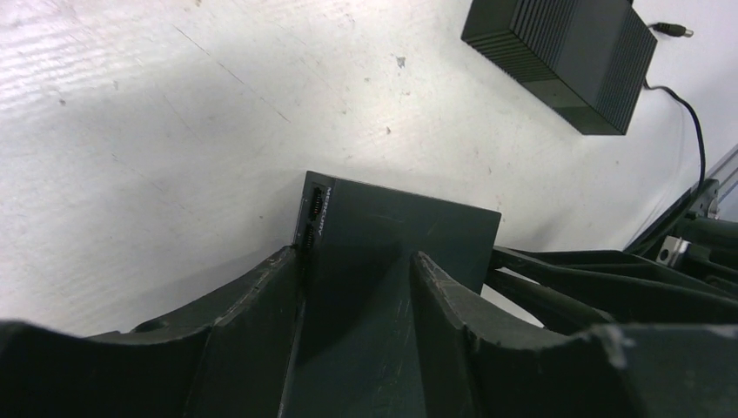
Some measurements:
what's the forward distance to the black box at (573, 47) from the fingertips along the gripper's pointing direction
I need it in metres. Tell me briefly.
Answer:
0.111 m more.
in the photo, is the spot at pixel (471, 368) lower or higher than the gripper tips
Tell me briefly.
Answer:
In the photo, the spot at pixel (471, 368) appears lower than the gripper tips.
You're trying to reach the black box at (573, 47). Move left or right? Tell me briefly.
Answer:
It's right for the black box at (573, 47).
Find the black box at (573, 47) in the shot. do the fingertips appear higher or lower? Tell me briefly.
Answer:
In the shot, the fingertips appear lower than the black box at (573, 47).
